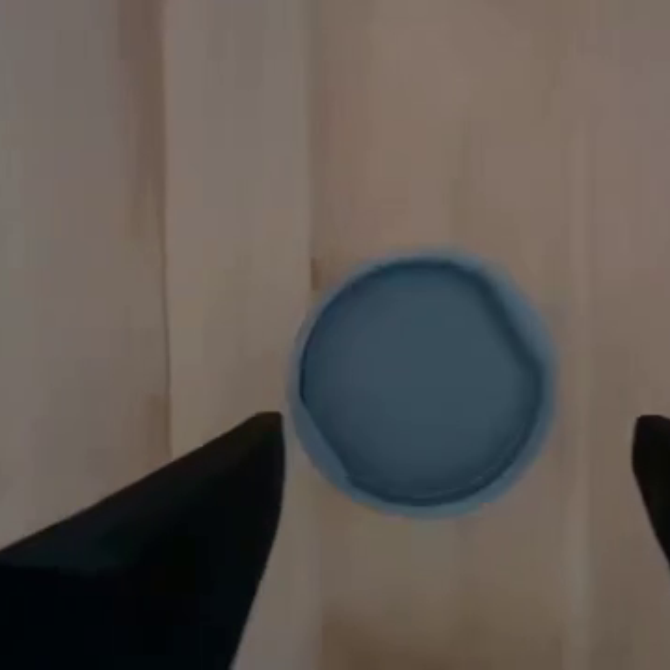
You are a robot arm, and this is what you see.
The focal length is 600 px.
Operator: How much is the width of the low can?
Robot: 6.8 cm.
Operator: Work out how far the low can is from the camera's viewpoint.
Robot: 15.9 cm.
